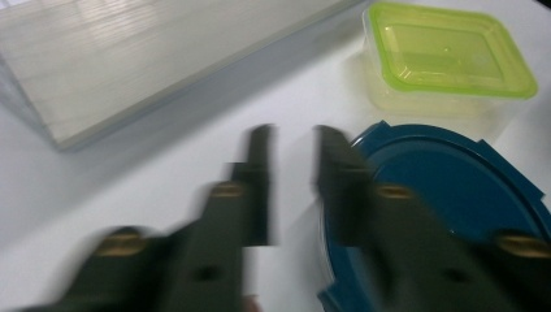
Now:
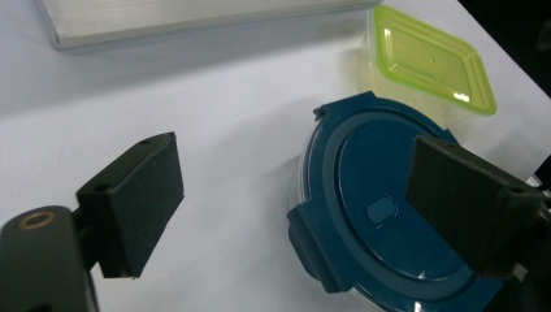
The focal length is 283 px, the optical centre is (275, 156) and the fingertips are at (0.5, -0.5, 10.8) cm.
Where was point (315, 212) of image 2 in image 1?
[346, 295]
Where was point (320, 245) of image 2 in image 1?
out of view
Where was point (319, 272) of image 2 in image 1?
out of view
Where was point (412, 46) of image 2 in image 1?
[421, 39]
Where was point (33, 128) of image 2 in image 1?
[51, 240]
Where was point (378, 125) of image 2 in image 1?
[400, 162]
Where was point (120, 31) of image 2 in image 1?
[113, 116]
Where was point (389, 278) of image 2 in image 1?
out of view
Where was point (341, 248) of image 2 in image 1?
out of view
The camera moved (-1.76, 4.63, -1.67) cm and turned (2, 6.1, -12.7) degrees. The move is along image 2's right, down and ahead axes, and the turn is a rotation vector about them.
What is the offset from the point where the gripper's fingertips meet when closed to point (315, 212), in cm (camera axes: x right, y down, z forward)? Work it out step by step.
Match in image 1: (346, 295)
Lens distortion: small
Corrected for the turn = (346, 295) rotated by (-2, -6.1, 12.7) degrees = (283, 314)
Parallax in y = 314 - 212 = 102 px
Pixels from centre = 314 - 156 = 158 px
Depth = (focal length × move down - pixels from centre × move ahead) / parallax = (283 × 4.63 - 158 × (-1.67)) / 102 = (1310.29 - (-263.86)) / 102 = 1574.15 / 102 = 15.4 cm
Right of the camera = (x - centre x) × depth / focal length = (315 - 275) × 15.4 / 283 = 2.2 cm
Down from the camera = (y - centre y) × depth / focal length = (212 - 156) × 15.4 / 283 = 3.0 cm
From the fingertips = (right, down, depth) - fingertips = (2.2, 3.0, 15.4) - (0.5, -0.5, 10.8) = (1.7, 3.5, 4.6) cm
Between the fingers? no
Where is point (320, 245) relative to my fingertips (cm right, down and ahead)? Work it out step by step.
Match in image 1: out of view, so can't triangulate
Depth ≈ 14.9 cm
Right of the camera = (x - centre x) × depth / focal length = (320 - 275) × 14.9 / 283 = 2.4 cm
Down from the camera = (y - centre y) × depth / focal length = (245 - 156) × 14.9 / 283 = 4.7 cm
From the fingertips = (right, down, depth) - fingertips = (2.4, 4.7, 14.9) - (0.5, -0.5, 10.8) = (1.9, 5.2, 4.1) cm
Between the fingers? no
